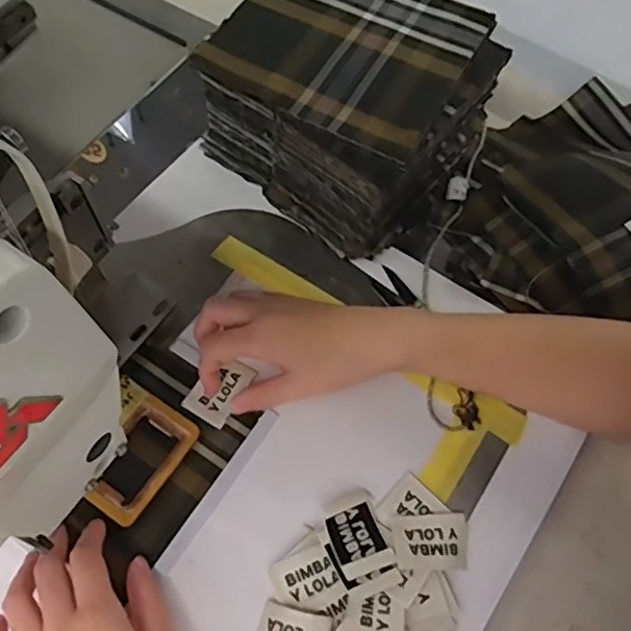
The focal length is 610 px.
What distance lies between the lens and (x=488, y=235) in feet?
1.633

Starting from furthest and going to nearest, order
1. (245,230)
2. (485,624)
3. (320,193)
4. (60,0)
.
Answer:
(60,0) → (245,230) → (320,193) → (485,624)

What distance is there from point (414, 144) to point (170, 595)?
1.056 feet

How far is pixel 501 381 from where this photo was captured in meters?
0.402

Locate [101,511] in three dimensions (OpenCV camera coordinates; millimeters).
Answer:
(-141, 129, 391)

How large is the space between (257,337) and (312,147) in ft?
0.435

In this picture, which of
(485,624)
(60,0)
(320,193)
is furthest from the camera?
(60,0)

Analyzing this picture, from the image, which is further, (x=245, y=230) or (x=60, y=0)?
(x=60, y=0)

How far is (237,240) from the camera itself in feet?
1.620

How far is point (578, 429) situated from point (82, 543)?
331 millimetres

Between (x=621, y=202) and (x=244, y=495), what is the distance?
0.358 meters

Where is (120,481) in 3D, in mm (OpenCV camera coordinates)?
(-132, 112, 404)

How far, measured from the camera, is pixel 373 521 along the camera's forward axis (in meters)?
0.397

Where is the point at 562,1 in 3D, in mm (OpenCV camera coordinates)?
(262, -334, 674)

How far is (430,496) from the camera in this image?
1.339 ft

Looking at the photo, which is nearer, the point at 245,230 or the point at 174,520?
the point at 174,520

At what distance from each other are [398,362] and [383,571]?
128 mm

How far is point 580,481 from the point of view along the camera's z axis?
1.431 feet

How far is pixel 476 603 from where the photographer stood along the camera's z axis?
0.384 meters

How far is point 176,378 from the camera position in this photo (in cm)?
44.0

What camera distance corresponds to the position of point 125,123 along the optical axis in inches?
21.25

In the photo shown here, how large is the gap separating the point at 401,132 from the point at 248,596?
30.5 centimetres

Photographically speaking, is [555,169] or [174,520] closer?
[174,520]
